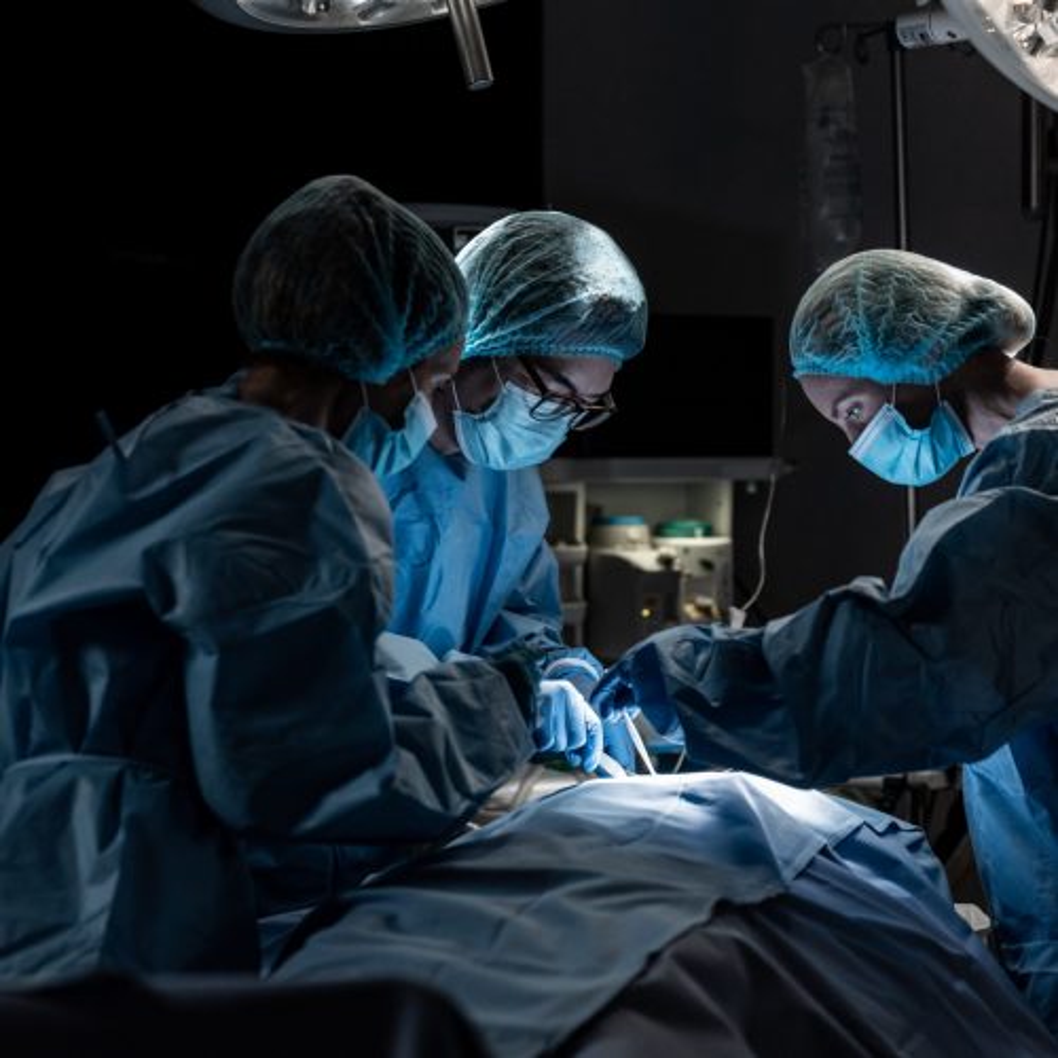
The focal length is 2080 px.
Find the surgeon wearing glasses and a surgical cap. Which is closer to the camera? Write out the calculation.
Surgeon wearing glasses: pixel (500, 449), depth ≈ 286.4 cm
Surgical cap: pixel (902, 320), depth ≈ 258.3 cm
Compare the depths: 258.3 < 286.4
Closer to the camera: surgical cap
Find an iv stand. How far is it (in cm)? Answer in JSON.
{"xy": [902, 180], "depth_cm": 362.1}
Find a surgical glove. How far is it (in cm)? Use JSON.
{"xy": [568, 724], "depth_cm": 264.1}
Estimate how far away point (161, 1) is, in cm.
354.4
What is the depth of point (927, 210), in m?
4.195
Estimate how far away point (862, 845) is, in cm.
241.9
